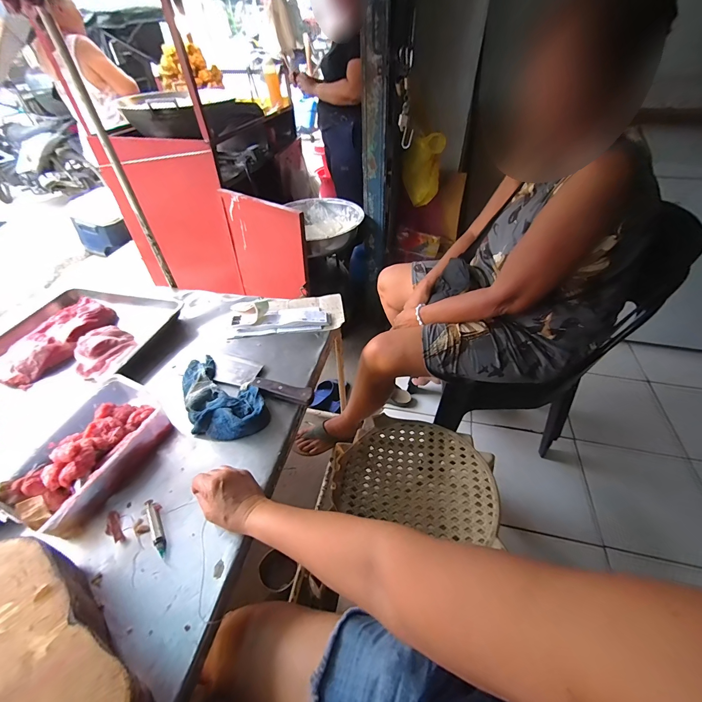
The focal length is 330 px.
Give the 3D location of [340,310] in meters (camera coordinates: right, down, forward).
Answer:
(-0.028, -0.110, 0.891)

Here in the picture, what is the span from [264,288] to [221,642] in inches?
53.37

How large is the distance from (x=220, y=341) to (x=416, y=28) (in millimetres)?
1413

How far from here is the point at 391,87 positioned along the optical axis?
112.6 cm

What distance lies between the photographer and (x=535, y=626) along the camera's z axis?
203mm

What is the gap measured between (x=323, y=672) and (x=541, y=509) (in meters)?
1.030

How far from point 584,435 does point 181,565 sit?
153.7 cm

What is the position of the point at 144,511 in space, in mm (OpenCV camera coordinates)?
(-329, 255, 523)

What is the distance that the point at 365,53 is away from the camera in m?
1.082

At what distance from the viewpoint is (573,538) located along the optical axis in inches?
42.24

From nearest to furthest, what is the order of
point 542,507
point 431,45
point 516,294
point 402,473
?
point 516,294
point 402,473
point 542,507
point 431,45

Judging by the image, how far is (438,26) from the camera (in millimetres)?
1225

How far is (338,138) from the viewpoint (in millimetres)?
1701

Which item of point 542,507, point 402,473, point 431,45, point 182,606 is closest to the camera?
point 182,606

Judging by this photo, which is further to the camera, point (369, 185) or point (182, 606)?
point (369, 185)

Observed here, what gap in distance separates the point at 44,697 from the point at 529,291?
91.5 centimetres

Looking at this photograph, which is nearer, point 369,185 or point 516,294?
point 516,294

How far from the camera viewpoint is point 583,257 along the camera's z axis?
0.670 m

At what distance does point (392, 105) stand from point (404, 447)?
45.81 inches

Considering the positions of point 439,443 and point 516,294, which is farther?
point 439,443

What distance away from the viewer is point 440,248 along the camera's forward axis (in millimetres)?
1854

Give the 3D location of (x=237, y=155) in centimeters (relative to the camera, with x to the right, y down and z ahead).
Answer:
(-54.9, -94.1, 158.8)

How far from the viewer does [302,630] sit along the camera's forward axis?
464 millimetres
